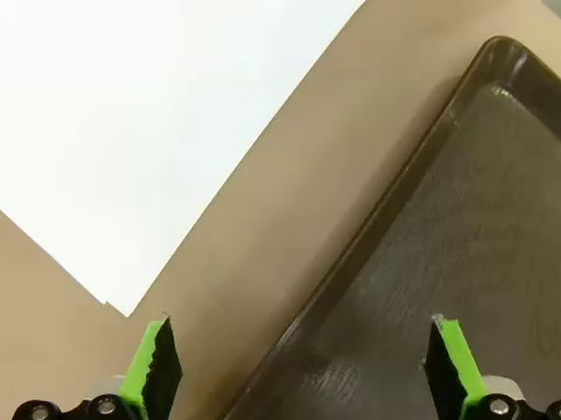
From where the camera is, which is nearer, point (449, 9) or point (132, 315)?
point (132, 315)

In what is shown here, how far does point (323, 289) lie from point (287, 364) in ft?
0.157

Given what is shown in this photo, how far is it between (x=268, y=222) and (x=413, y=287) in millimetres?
91

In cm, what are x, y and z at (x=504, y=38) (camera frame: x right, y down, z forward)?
(14.3, -10.9, 25.5)

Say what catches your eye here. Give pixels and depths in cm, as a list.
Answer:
- documents (154, 81): 26.0 cm

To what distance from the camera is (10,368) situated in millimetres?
228

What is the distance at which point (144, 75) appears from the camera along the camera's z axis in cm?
26.0

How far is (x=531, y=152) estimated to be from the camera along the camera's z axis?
27.5 centimetres

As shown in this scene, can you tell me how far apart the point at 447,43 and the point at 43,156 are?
0.270 meters

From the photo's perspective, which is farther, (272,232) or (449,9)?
(449,9)

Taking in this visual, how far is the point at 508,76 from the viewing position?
0.896 feet

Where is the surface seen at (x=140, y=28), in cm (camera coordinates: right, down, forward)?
(-8.9, -11.3, 26.4)

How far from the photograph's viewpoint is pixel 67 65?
256 millimetres

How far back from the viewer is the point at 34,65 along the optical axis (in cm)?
25.4

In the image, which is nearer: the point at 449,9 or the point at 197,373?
the point at 197,373

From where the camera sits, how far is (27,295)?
236mm

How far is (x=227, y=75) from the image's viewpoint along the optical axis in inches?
10.43

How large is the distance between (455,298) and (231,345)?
133mm
